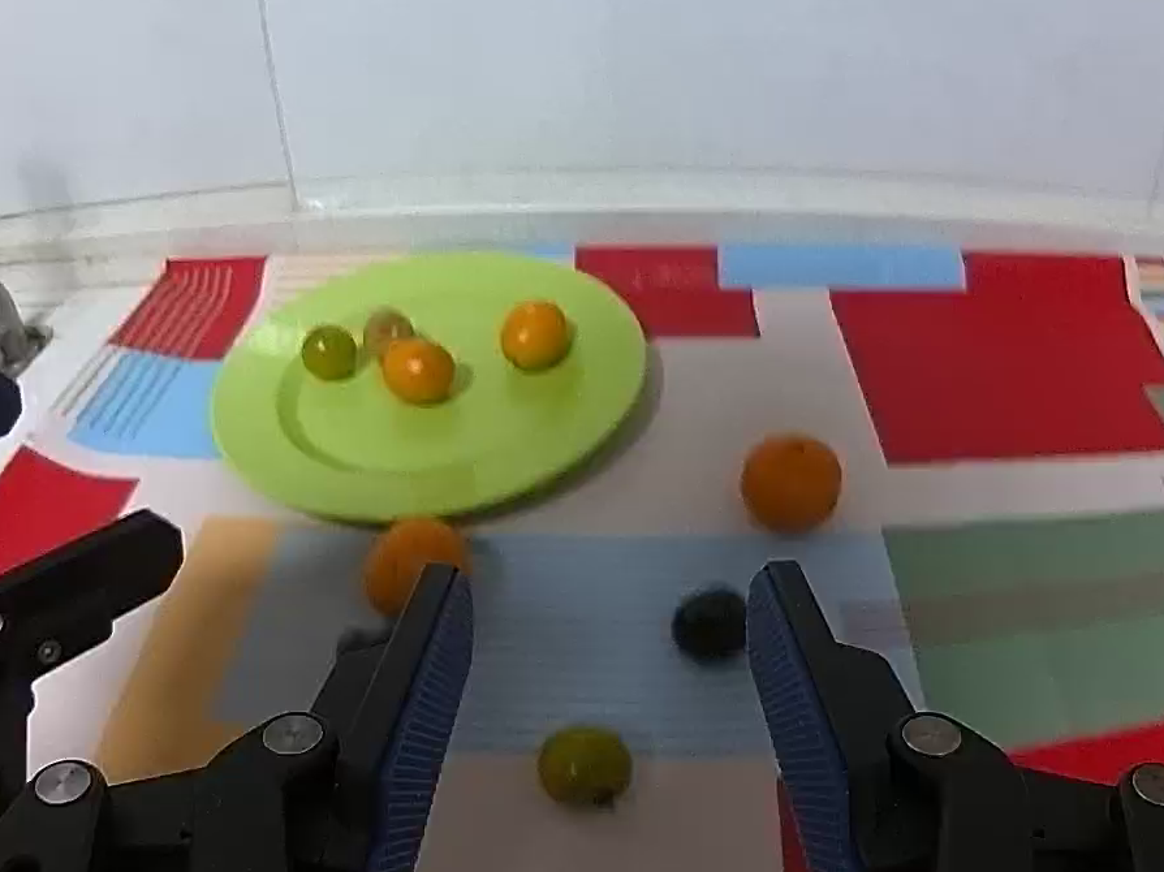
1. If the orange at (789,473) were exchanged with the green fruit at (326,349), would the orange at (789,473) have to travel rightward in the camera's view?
No
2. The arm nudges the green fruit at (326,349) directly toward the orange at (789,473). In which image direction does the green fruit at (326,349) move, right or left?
Right
